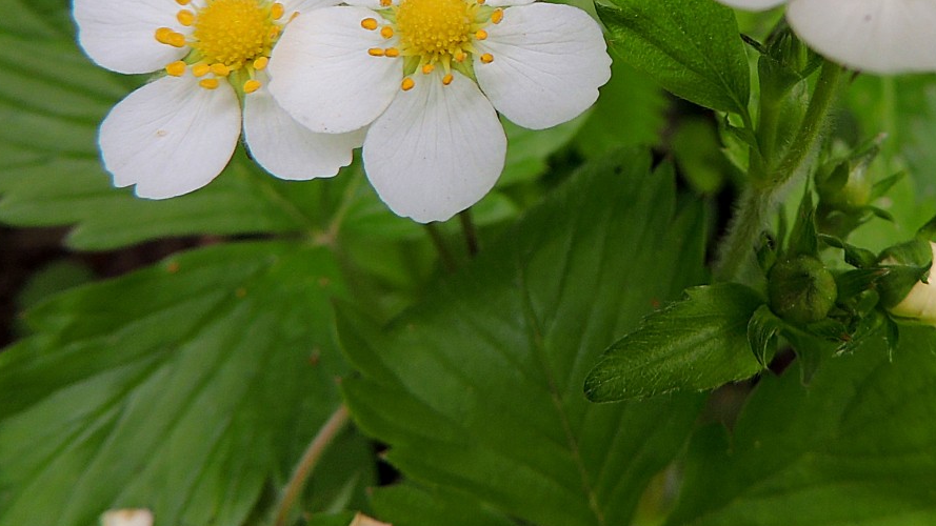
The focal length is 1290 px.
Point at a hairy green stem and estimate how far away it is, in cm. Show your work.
Position in the image: (777, 178)
Endpoints: (717, 279), (840, 66)
Span in the image = sqrt((840 - 717)**2 + (279 - 66)**2) = 246 px
True span ~ 1.1 cm
Depth = focal length * true span / span in the image = 1290 * 1.1 / 246 = 5.8 cm
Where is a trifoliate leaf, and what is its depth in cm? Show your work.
Position in the image: (536, 357)
Endpoints: (445, 486), (669, 172)
Span in the image = sqrt((669 - 445)**2 + (486 - 172)**2) = 386 px
True span ~ 2.0 cm
Depth = focal length * true span / span in the image = 1290 * 2.0 / 386 = 6.7 cm
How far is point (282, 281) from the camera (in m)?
0.079
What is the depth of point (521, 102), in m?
0.053
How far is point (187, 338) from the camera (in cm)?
7.8
